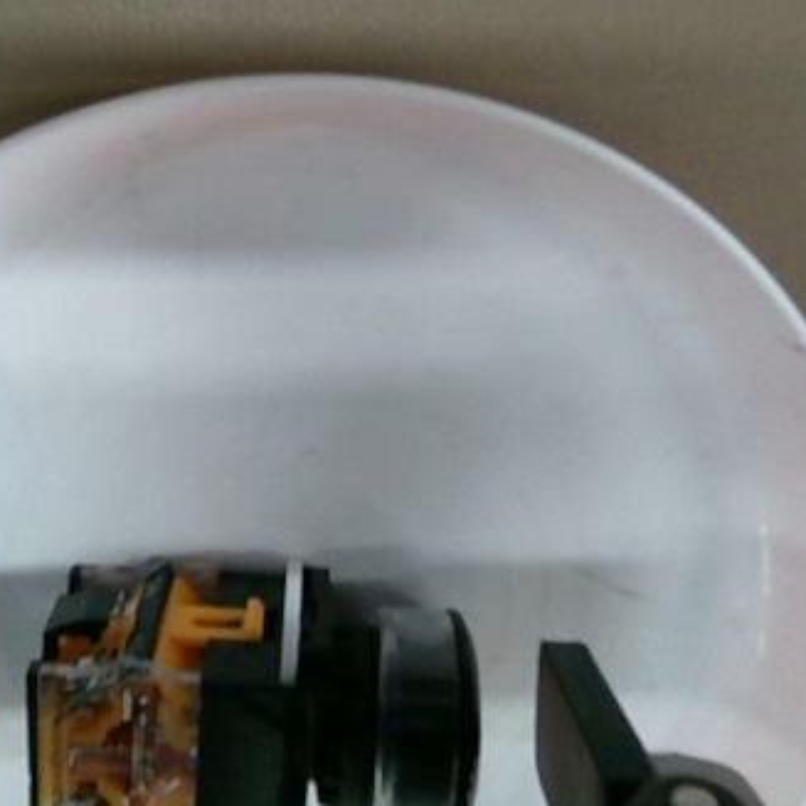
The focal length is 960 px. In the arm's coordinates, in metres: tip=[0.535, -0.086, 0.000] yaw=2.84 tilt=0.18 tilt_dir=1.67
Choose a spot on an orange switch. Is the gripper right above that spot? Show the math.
Orange switch: pixel (235, 708)
Where the gripper would land: (266, 664)
Offset right in the image ≈ -0.005 m
Offset up in the image ≈ 0.011 m (as if seen from straight overhead; perspective puts the point's pixel below the landing spot)
Image right, in the arm's axes = (cos(yaw), sin(yaw)) = (cos(2.84), sin(2.84)) = (-0.955, 0.297)
Image up, in the arm's axes = (-sin(yaw), cos(yaw)) = (-0.297, -0.955)
Move = offset right × image right + offset up × image up = -0.005 × (-0.955, 0.297) + 0.011 × (-0.297, -0.955) = (0.002, -0.012) m
Target = tip + move = (0.535, -0.086) + (0.002, -0.012) = (0.537, -0.098) m
Distance to move = √(0.002² + (-0.012)²) = 0.012 m
Lined up (within 0.02 m)? 0.012 < 0.02, so yes
